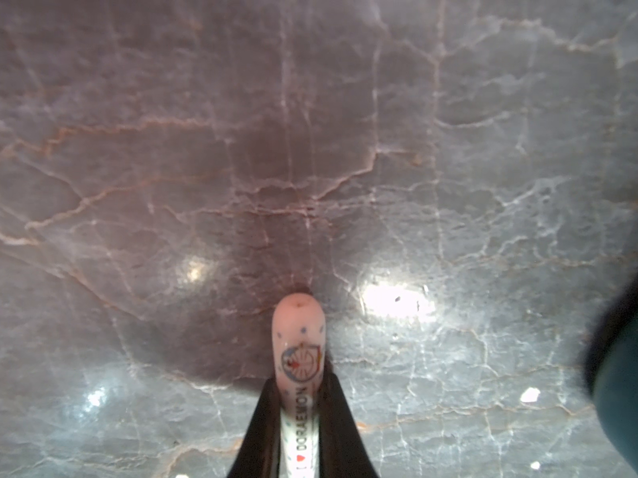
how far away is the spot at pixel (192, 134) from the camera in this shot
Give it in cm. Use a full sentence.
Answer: The range from the camera to the spot at pixel (192, 134) is 6.3 cm.
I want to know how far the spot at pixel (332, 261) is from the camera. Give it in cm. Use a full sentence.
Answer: Relative to the camera, the spot at pixel (332, 261) sits at a depth of 7.9 cm.
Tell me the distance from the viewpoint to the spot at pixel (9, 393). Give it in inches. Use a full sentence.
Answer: In camera coordinates, the spot at pixel (9, 393) has a depth of 3.4 in.
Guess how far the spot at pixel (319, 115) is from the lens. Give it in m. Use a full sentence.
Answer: The spot at pixel (319, 115) lies at roughly 0.065 m from the camera.
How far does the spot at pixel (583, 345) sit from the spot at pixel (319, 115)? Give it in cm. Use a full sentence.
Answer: The spot at pixel (319, 115) and the spot at pixel (583, 345) sit about 11.6 cm from each other.
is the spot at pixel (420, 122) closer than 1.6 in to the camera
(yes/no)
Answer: No.
